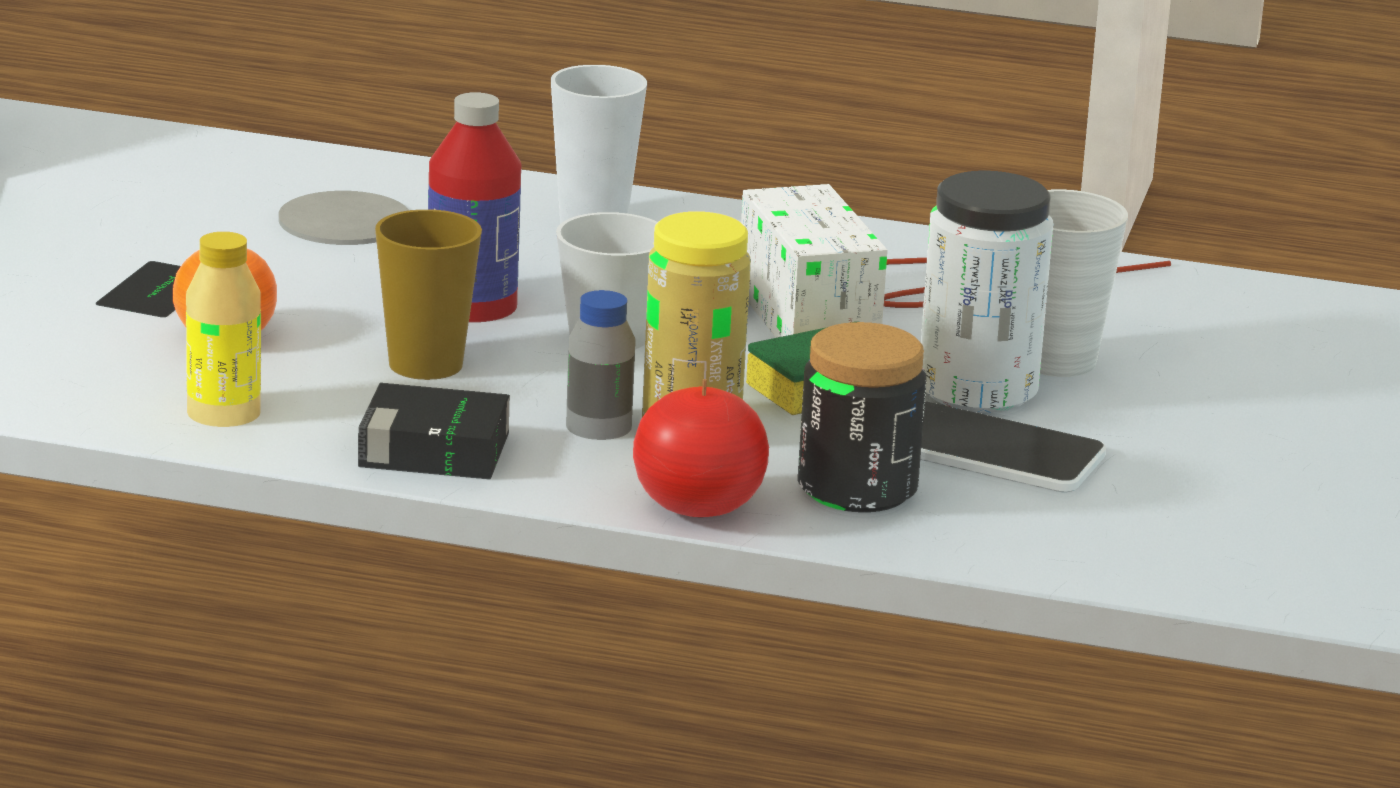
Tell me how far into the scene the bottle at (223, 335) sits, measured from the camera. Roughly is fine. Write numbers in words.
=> two hundred fifty centimetres
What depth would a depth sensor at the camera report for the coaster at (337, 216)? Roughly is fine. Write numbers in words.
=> two hundred eighty-five centimetres
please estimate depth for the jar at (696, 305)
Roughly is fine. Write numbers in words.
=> two hundred forty-nine centimetres
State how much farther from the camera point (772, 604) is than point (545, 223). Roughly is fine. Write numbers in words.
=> eighty centimetres
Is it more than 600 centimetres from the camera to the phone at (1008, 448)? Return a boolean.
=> false
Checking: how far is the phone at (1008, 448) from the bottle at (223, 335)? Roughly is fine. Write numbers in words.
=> fifty-one centimetres
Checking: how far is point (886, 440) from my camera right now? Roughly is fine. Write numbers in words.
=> two hundred forty-three centimetres
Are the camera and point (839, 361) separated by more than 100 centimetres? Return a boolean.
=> true
